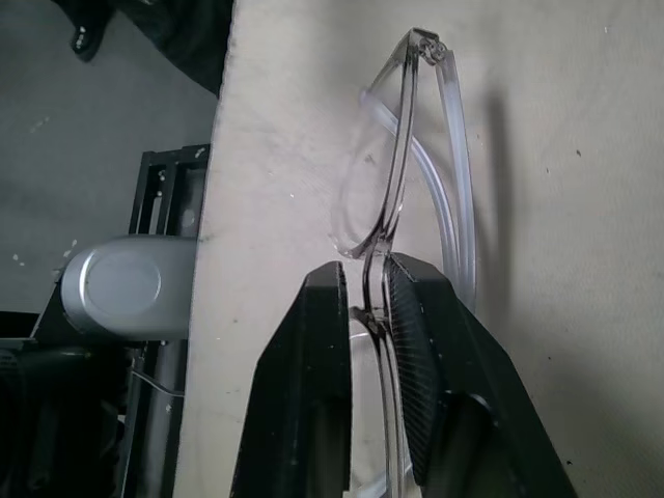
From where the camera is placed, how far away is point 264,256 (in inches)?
5.70

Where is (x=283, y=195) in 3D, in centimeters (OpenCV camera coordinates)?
(-1.5, -2.0, 14.8)

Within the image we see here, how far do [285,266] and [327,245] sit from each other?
0.02 m

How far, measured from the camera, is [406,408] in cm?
7.4

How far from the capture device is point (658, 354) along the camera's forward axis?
85 mm

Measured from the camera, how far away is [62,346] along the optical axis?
341mm

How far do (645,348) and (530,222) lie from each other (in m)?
0.04

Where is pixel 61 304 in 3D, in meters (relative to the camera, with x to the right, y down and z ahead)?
(-0.192, 0.040, 0.294)

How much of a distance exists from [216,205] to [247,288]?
3.7 centimetres

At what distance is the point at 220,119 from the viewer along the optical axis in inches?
6.62

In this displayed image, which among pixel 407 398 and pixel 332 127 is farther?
pixel 332 127

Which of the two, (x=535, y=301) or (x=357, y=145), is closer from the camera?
(x=535, y=301)

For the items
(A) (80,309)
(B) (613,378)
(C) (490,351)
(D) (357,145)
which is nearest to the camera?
(C) (490,351)

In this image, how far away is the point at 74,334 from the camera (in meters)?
0.35

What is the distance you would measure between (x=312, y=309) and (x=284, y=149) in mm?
92

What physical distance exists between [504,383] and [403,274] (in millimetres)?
29

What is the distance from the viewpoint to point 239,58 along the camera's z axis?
170 millimetres

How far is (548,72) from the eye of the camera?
108 mm

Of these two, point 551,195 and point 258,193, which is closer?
point 551,195

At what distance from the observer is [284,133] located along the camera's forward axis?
15.3cm

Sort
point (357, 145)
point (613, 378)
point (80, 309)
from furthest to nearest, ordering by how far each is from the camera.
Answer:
point (80, 309), point (357, 145), point (613, 378)

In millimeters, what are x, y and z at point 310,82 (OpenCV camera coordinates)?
(-6, -63, 153)

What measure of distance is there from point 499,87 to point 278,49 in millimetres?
91
